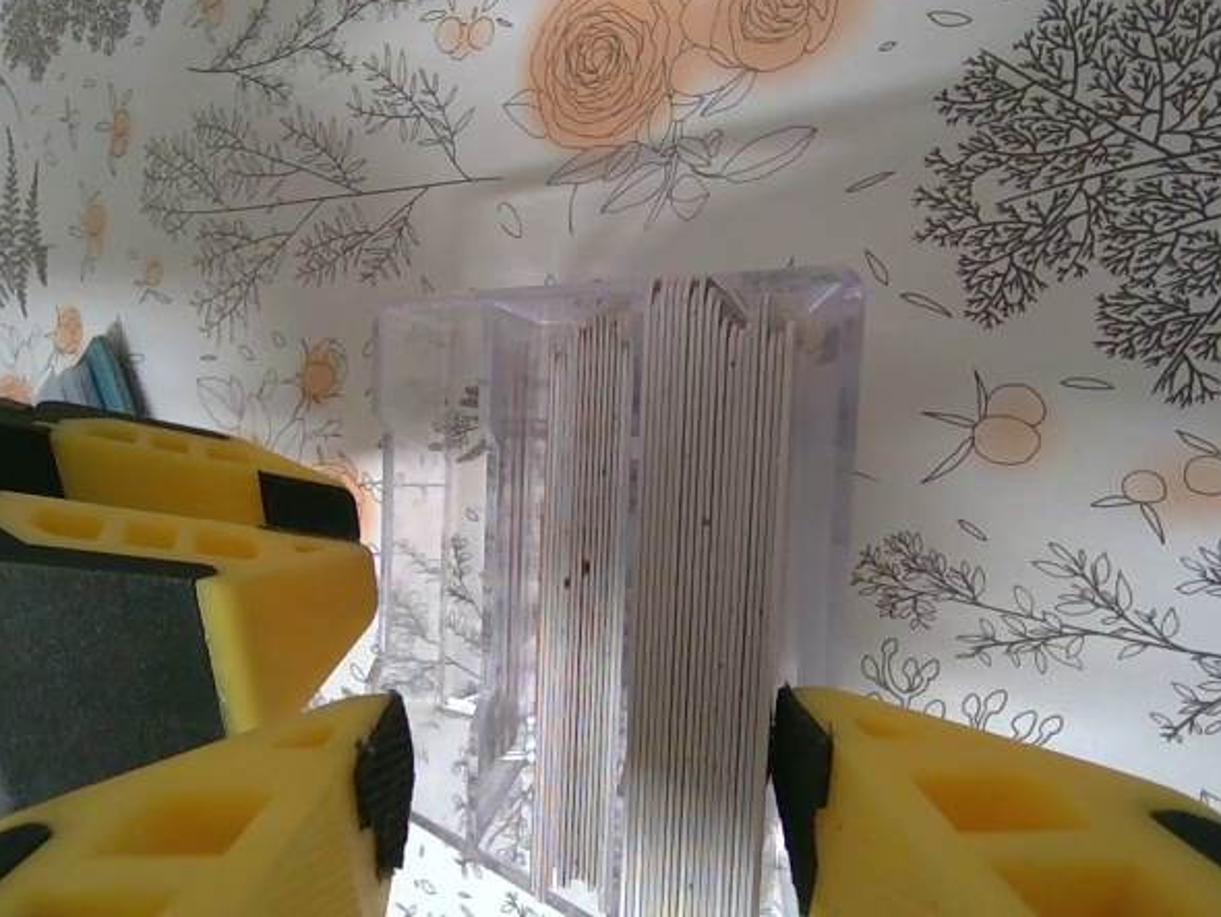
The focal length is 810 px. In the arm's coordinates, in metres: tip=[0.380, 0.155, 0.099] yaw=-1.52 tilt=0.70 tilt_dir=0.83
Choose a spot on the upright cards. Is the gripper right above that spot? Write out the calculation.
Upright cards: at (671, 586)
Where the gripper would land: (664, 684)
Offset right in the picture ≈ 0.002 m
Offset up in the picture ≈ 0.014 m
Picture right, in the arm's axes = (cos(yaw), sin(yaw)) = (cos(-1.52), sin(-1.52)) = (0.051, -0.999)
Picture up, in the arm's axes = (-sin(yaw), cos(yaw)) = (0.999, 0.051)
Move = offset right * picture right + offset up * picture up = 0.002 * (0.051, -0.999) + 0.014 * (0.999, 0.051) = (0.014, -0.001) m
New position = tip + move = (0.380, 0.155) + (0.014, -0.001) = (0.394, 0.154) m
Distance to move = sqrt(0.014^2 + (-0.001)^2) = 0.014 m
Lined up (within 0.02 m)? 0.014 < 0.02, so yes
